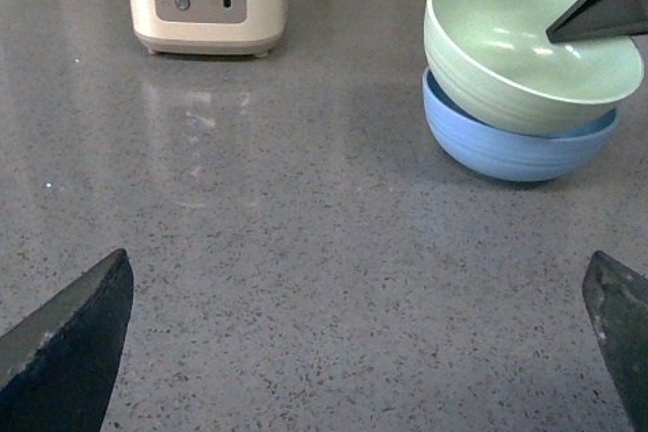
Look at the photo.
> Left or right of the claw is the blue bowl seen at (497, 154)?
Right!
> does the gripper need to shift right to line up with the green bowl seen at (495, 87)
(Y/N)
Y
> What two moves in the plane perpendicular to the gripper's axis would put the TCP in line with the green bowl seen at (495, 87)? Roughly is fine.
Right 4 inches and down 2 inches.
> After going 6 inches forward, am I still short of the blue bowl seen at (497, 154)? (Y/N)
Y
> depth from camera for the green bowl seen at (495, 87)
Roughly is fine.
About 12 inches.
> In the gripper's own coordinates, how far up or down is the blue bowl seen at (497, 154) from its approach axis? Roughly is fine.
Down 4 inches.
